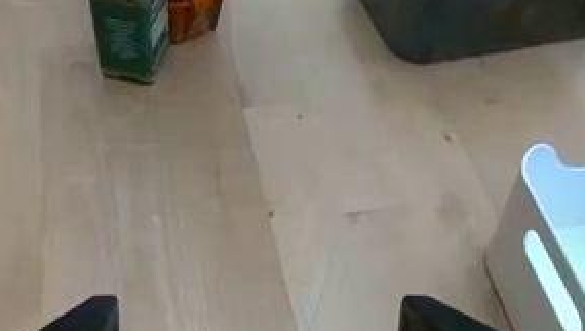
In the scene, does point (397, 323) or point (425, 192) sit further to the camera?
point (425, 192)

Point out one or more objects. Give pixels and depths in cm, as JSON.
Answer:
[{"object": "dark grey tray", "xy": [501, 9], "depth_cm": 49.0}]

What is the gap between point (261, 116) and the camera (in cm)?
46.9

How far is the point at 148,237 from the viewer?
1.300ft

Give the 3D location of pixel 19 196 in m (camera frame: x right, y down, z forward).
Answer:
(-0.174, 0.019, 0.404)

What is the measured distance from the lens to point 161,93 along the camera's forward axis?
1.555 feet

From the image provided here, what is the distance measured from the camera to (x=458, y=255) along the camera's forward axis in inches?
16.24

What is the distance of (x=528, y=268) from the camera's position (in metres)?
0.357

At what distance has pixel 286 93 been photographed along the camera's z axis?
48.6 cm

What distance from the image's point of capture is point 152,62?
0.463 metres

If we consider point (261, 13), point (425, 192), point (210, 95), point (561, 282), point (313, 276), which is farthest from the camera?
point (261, 13)

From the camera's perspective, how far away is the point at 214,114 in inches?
18.34

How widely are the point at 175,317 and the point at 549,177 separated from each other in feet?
0.715

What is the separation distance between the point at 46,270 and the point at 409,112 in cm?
26.9

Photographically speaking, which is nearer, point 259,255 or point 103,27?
point 259,255

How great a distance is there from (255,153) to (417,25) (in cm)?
14.6

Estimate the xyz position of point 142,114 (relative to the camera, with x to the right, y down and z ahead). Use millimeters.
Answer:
(-106, -36, 459)

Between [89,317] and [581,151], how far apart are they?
446mm
